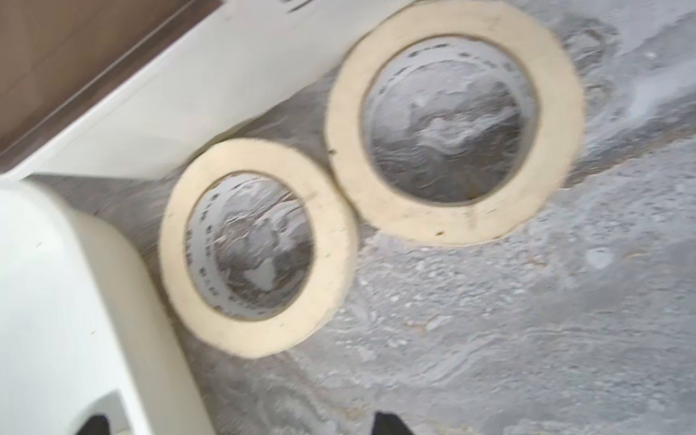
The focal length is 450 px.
Do you think the point at 206,410 or the point at 141,127 is closer to the camera? Answer in JSON.
Answer: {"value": "point at 141,127"}
What's the camera depth reading for the point at 260,329 in m? No need to be exact. Answer in JSON.
Answer: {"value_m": 0.25}
From where this photo was taken, how far away is the grey marbled worktop at pixel 666,351 in m? No need to be exact. Answer in JSON.
Answer: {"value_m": 0.25}
How far is the point at 141,127 to the grey marbled worktop at pixel 666,351 in m? No need to be exact. Answer in JSON.
Answer: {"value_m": 0.27}
Where along the depth axis is the point at 513,351, counting from the camera in m? No need to be exact. Answer in JSON.
Answer: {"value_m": 0.26}
